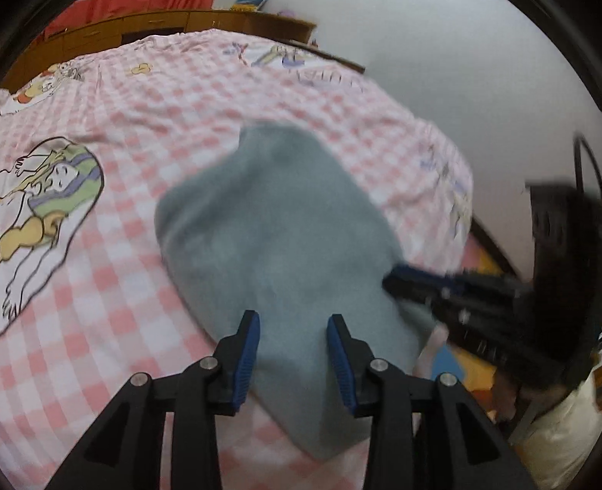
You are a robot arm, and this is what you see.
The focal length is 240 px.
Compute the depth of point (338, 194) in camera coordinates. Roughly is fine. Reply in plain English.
19 cm, roughly.
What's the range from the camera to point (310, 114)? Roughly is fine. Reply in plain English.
Roughly 34 cm.
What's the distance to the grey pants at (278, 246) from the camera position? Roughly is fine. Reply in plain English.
About 15 cm.
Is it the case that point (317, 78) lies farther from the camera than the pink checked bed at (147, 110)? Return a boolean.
True
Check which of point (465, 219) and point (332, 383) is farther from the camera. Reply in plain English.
I think point (465, 219).
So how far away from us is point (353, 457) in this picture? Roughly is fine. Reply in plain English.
The camera is 11 cm from point (353, 457).
